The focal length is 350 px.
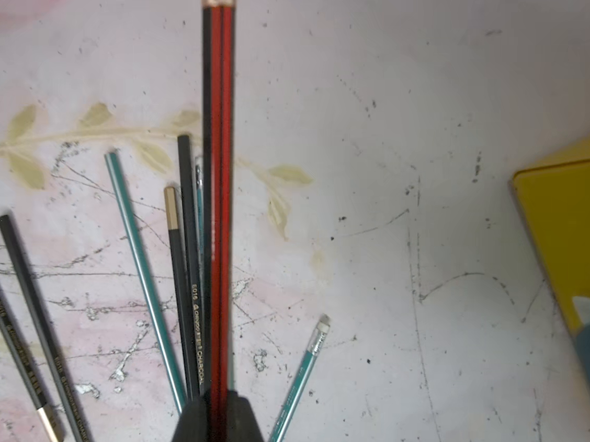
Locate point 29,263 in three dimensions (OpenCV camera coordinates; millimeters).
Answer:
(-163, 25, 185)

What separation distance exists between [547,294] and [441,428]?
11.1 cm

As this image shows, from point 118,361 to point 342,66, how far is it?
0.750 ft

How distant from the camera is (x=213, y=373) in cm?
8.5

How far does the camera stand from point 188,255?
0.209 m

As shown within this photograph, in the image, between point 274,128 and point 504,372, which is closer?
point 274,128

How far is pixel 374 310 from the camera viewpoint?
24.9 cm

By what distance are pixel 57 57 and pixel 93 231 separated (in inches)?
4.12

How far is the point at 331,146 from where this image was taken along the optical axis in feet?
0.792

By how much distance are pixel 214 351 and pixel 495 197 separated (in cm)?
24.5

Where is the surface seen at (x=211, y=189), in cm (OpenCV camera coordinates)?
(-1.9, -0.6, 7.6)

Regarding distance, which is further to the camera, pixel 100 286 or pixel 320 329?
pixel 320 329

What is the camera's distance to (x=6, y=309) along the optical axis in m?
0.181

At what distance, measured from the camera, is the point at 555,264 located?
0.269 metres

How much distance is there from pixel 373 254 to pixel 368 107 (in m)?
0.090

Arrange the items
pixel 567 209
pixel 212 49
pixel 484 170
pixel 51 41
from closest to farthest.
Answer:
pixel 212 49 → pixel 51 41 → pixel 567 209 → pixel 484 170

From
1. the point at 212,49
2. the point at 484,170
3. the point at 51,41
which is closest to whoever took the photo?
the point at 212,49

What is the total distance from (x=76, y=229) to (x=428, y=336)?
0.780 feet

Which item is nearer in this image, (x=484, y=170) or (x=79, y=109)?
(x=79, y=109)

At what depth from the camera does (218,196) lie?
0.076 metres

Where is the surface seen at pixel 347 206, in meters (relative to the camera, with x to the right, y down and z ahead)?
(0.031, -0.009, 0.244)

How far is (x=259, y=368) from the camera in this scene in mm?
227

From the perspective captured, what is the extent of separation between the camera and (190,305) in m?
0.210
